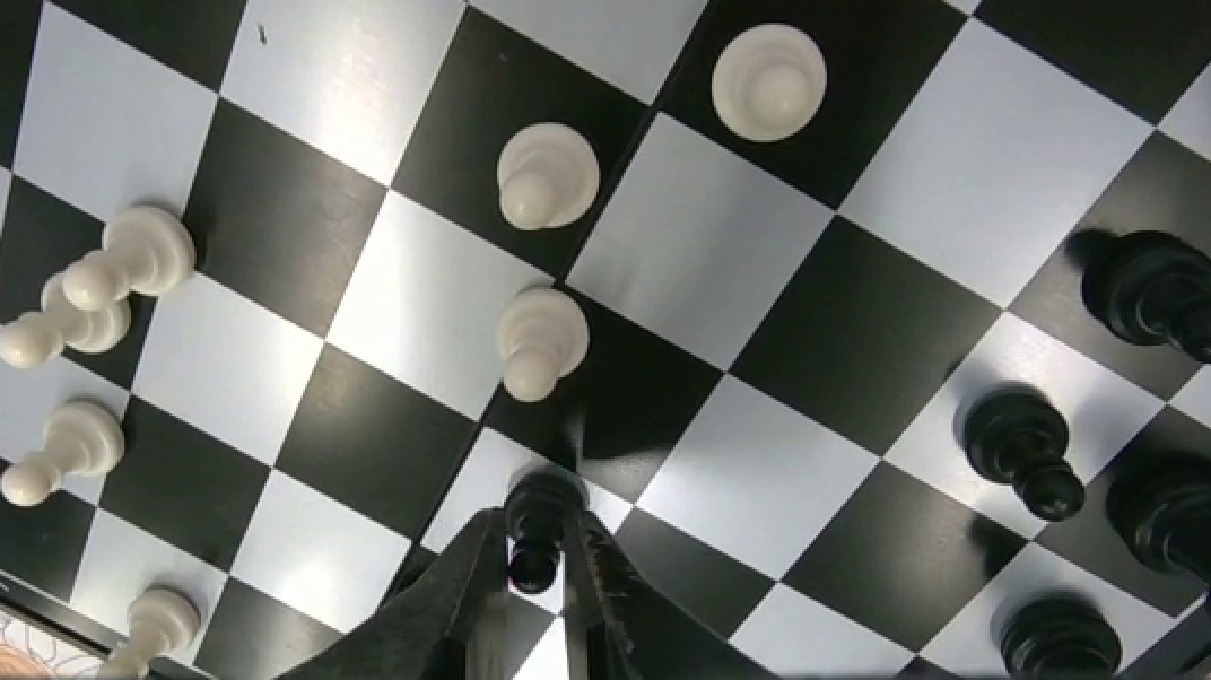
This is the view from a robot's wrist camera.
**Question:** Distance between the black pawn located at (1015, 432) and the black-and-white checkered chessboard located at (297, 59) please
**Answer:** Approx. 12.9 cm

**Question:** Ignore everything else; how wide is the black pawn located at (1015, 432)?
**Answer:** Approx. 1.4 cm

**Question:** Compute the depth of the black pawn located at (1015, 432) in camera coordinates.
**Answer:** Approx. 14.1 cm

